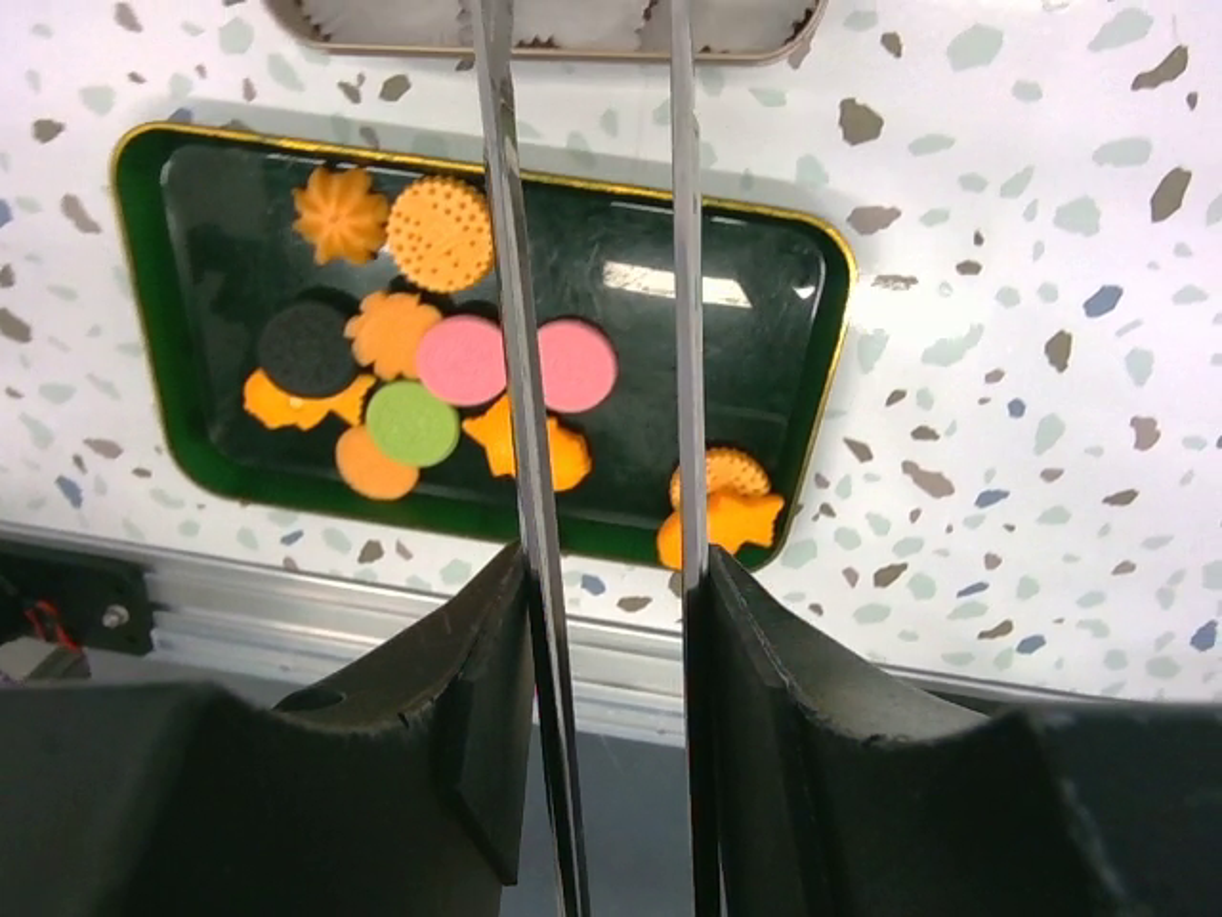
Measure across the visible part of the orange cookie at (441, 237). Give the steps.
Real size ≈ 4.7 cm
Edges: (441, 178), (441, 291)
Size in the image = 291 - 178 = 113 px
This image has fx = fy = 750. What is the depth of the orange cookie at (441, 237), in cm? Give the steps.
Distance = focal length * real size / size in the image = 750 * 4.7 / 113 = 31.2 cm
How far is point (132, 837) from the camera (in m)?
0.031
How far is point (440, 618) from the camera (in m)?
0.102
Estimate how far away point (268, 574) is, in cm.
44.2
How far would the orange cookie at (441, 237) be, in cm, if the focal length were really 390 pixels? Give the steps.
Distance = focal length * real size / size in the image = 390 * 4.7 / 113 = 16.2 cm
